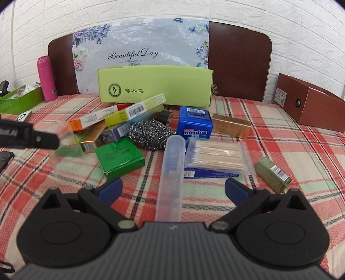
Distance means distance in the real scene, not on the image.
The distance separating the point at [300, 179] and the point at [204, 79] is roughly 28 cm.
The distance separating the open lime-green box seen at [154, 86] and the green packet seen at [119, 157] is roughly 20 cm.
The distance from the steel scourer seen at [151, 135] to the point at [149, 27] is 37 cm.
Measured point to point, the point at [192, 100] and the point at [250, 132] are 15 cm apart.
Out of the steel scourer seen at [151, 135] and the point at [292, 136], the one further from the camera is the point at [292, 136].
